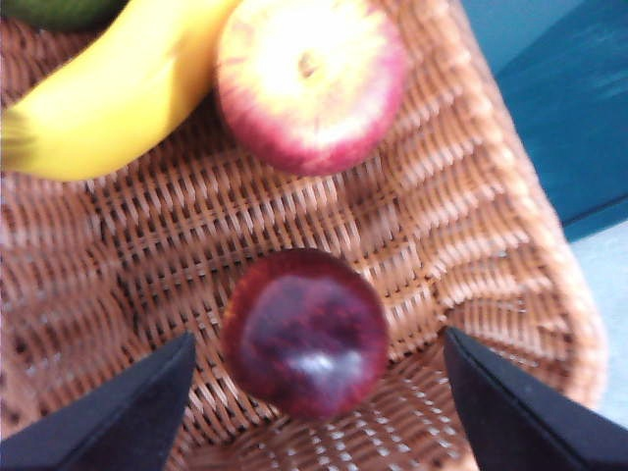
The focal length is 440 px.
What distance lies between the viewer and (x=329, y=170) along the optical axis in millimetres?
162

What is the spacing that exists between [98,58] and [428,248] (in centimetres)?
15.2

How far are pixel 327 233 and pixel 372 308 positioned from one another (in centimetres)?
6.2

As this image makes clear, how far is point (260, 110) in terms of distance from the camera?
5.87 inches

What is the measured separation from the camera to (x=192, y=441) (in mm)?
189

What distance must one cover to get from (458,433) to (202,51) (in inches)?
6.62

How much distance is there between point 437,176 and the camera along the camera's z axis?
18.9cm

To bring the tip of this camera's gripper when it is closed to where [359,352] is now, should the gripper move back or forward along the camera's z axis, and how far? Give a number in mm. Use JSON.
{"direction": "forward", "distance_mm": 25}

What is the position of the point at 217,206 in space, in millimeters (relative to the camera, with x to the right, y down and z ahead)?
(-47, -14, 202)

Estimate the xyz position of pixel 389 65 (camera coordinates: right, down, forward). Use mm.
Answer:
(23, -58, 151)

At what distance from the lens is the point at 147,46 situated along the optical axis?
0.16 metres

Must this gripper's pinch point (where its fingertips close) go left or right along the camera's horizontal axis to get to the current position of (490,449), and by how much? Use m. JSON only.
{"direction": "right", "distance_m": 0.036}

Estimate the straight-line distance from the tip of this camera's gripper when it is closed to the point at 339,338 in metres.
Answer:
0.02

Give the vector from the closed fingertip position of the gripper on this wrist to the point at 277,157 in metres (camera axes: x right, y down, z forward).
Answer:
(-0.017, -0.057, 0.034)

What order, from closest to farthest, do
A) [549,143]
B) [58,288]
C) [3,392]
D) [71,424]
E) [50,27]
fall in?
[71,424] < [3,392] < [58,288] < [50,27] < [549,143]

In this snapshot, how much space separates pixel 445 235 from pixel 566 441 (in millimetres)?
129

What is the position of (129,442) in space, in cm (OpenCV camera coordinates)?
(-3.8, 4.1, 8.9)

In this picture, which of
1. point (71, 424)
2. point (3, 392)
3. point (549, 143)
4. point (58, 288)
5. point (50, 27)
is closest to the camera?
point (71, 424)

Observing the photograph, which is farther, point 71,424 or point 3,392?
point 3,392

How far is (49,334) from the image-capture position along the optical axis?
0.491 ft

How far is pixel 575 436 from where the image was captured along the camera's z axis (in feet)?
0.24

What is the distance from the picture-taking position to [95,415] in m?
0.08

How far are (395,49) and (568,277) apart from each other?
10.1 cm

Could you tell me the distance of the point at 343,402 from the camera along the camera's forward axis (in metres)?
0.15

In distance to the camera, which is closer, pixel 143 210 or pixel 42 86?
pixel 42 86

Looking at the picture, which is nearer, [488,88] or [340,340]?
[340,340]
